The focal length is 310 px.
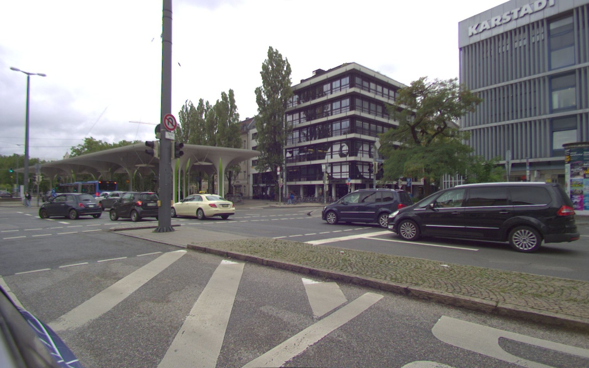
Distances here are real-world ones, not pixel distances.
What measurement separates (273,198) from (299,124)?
1435cm

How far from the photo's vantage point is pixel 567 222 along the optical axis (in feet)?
22.7

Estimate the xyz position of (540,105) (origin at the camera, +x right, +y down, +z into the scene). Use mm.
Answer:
(24362, -7330, 29765)

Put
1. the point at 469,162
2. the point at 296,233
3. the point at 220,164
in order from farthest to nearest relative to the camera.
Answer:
1. the point at 220,164
2. the point at 469,162
3. the point at 296,233

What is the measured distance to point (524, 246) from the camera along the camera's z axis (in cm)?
843

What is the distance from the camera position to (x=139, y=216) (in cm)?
1552

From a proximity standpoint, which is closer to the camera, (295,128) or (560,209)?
(560,209)

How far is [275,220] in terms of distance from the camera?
1756 cm

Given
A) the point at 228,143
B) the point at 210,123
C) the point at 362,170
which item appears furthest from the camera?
the point at 210,123

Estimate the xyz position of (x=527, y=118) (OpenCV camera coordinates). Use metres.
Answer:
(23.23, -6.08, 29.88)

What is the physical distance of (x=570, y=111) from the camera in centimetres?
2737

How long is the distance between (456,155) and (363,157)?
32078 millimetres

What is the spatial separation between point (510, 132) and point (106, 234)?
36059 millimetres

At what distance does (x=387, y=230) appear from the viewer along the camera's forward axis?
1243 centimetres

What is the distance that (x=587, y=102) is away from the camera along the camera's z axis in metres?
27.0

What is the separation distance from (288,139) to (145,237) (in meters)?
46.9

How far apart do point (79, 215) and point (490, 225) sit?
19.4 meters

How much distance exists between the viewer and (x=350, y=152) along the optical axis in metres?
49.9

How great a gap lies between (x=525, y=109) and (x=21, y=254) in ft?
128

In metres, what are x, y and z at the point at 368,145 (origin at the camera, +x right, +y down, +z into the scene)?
(13.43, -6.32, 52.58)

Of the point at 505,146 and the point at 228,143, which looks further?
the point at 228,143

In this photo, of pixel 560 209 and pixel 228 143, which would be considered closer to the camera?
pixel 560 209

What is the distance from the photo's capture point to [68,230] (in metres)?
11.8
